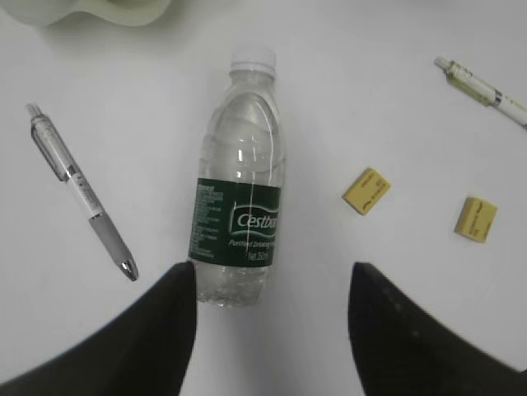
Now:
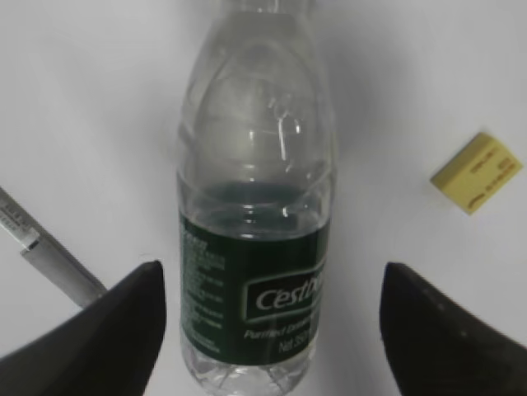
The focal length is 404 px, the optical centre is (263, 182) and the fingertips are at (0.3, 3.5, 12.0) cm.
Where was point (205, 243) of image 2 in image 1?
[213, 187]
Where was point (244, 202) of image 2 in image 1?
[237, 163]
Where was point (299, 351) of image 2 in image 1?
[259, 266]
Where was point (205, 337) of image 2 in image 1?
[205, 249]
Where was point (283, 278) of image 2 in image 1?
[253, 208]
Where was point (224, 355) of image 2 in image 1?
[216, 258]
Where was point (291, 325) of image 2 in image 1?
[256, 242]
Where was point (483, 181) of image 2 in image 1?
[369, 192]
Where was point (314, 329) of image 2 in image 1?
[269, 260]
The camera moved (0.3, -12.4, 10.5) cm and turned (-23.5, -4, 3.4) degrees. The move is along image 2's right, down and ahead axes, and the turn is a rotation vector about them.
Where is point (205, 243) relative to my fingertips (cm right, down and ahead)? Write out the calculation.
Match in image 1: (213, 187)
Lens distortion: small
Without the rotation = (213, 187) rotated by (23.5, 4, -3.4) degrees = (234, 15)
Disparity in y = 15 - 243 = -228 px
Pixels from centre = 15 - 182 = -167 px
Depth = (focal length · move down - pixels from centre · move ahead) / disparity = (404 · (-12.4) - (-167) · 10.5) / (-228) = (-5009.6 - (-1753.5)) / (-228) = -3256.1 / (-228) = 14.3 cm
Right of the camera = (x - centre x) · depth / focal length = (205 - 263) · 14.3 / 404 = -2.1 cm
Down from the camera = (y - centre y) · depth / focal length = (243 - 182) · 14.3 / 404 = 2.2 cm
From the fingertips = (right, down, depth) - fingertips = (-2.1, 2.2, 14.3) - (0.3, 3.5, 12.0) = (-2.4, -1.3, 2.3) cm
Would the fingertips close on that exact spot? no
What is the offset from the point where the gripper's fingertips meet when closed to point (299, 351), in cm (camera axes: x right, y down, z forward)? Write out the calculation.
Match in image 1: (259, 266)
Lens distortion: small
Without the rotation = (259, 266) rotated by (23.5, 4, -3.4) degrees = (288, 97)
Disparity in y = 97 - 351 = -254 px
Pixels from centre = 97 - 182 = -85 px
Depth = (focal length · move down - pixels from centre · move ahead) / disparity = (404 · (-12.4) - (-85) · 10.5) / (-254) = (-5009.6 - (-892.5)) / (-254) = -4117.1 / (-254) = 16.2 cm
Right of the camera = (x - centre x) · depth / focal length = (299 - 263) · 16.2 / 404 = 1.4 cm
Down from the camera = (y - centre y) · depth / focal length = (351 - 182) · 16.2 / 404 = 6.8 cm
From the fingertips = (right, down, depth) - fingertips = (1.4, 6.8, 16.2) - (0.3, 3.5, 12.0) = (1.1, 3.3, 4.2) cm
Would the fingertips close on that exact spot? no
